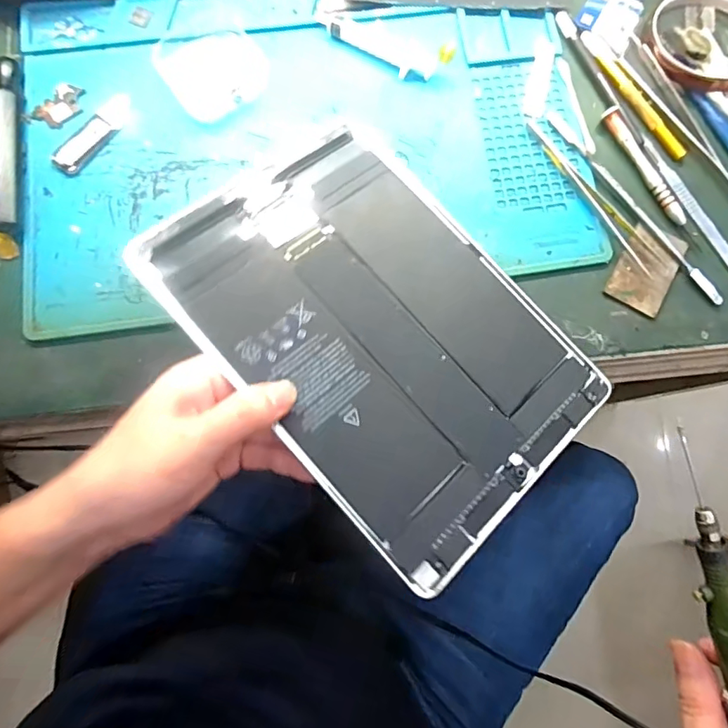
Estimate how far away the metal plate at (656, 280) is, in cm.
33.0
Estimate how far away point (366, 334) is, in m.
0.293
